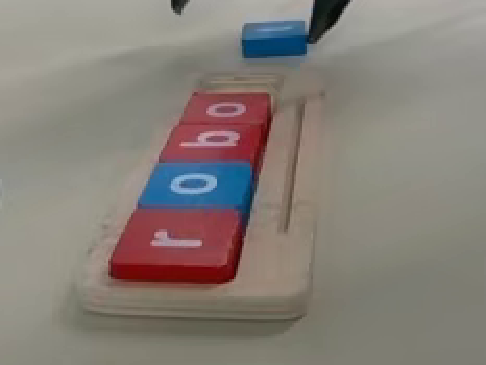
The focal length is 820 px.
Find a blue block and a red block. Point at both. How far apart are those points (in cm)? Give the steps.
Blue block: pixel (265, 40), depth ~ 38.6 cm
Red block: pixel (167, 245), depth ~ 21.7 cm
Offset across the image ~ 8.4 cm
Depth offset = 38.6 - 21.7 = 16.9 cm
Straight-line distance = sqrt(offset across the image**2 + depth offset**2) = sqrt(8.4**2 + 16.9**2) = 18.9 cm
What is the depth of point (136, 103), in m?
0.346
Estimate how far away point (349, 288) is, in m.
0.217
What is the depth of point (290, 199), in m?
0.246
